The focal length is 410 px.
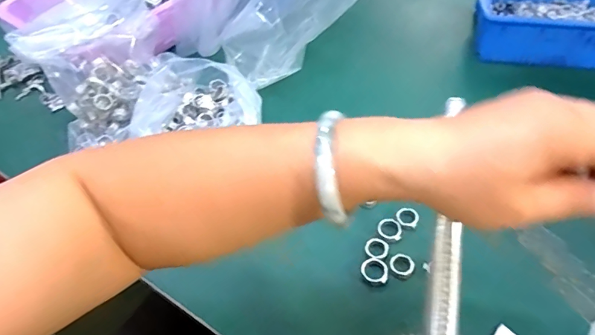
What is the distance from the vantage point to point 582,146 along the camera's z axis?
0.179 metres

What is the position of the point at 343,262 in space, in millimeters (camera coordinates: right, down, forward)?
(43, 88, 385)

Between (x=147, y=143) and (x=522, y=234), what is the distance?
332 mm

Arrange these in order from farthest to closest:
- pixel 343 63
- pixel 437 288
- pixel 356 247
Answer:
pixel 343 63 → pixel 356 247 → pixel 437 288

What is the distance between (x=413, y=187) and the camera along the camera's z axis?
20.5cm

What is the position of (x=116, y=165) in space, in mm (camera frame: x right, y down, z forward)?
(-110, -2, 256)

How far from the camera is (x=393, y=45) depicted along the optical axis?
64.5cm

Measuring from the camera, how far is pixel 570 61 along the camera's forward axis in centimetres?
53.0

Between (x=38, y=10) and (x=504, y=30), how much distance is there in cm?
65.9

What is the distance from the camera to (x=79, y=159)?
259mm

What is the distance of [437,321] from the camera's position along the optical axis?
25.7cm

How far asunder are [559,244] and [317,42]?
39.2 cm

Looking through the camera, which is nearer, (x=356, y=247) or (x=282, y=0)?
(x=356, y=247)

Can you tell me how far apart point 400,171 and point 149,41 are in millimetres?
491

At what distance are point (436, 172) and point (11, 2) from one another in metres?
0.667

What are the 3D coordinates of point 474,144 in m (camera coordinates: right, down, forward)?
(0.084, -0.011, 0.192)

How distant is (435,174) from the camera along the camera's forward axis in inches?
7.76

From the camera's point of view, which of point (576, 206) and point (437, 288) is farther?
point (437, 288)

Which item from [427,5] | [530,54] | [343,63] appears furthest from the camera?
[427,5]

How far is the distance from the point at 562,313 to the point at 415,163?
0.248m

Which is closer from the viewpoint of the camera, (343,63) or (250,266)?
(250,266)

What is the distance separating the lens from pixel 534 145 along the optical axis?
18.1 cm

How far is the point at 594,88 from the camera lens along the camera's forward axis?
0.546m
